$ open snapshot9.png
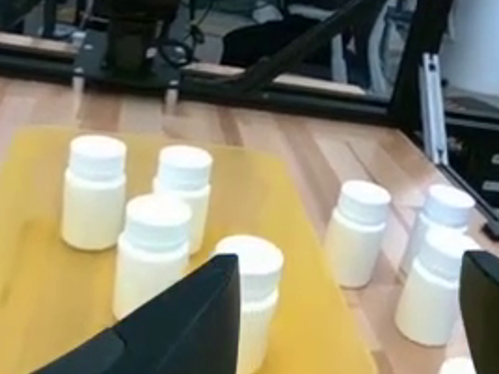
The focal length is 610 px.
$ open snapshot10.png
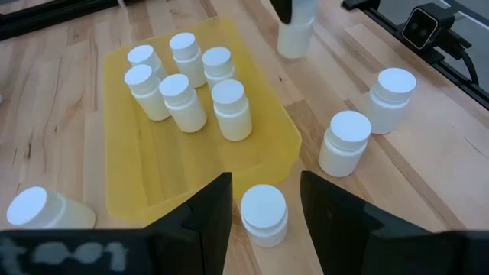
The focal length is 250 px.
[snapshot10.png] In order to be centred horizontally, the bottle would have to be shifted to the left.
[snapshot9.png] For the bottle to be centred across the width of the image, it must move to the right.
